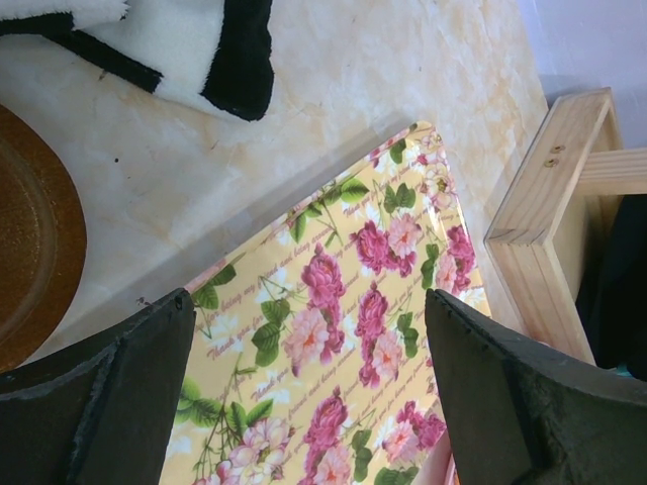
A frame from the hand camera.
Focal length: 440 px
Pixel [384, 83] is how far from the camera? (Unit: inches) About 11.7 inches from the camera.
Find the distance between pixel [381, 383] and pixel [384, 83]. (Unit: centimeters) 20.3 centimeters or so.
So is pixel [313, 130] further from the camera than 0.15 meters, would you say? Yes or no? yes
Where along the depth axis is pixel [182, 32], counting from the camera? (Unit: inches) Close to 6.9 inches.
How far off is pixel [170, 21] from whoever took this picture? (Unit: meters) The camera is 0.172 meters from pixel [170, 21].
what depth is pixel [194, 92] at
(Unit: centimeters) It's about 18.7 centimeters away.
